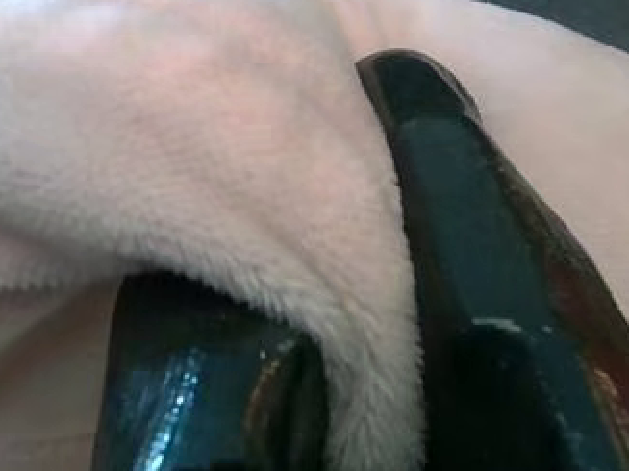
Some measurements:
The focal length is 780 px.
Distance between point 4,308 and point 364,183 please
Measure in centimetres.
3.2
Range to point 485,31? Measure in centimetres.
11.0
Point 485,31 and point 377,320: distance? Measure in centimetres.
6.6
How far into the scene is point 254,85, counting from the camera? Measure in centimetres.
5.9
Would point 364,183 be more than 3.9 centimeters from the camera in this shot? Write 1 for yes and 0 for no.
1
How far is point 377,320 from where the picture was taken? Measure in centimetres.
5.8
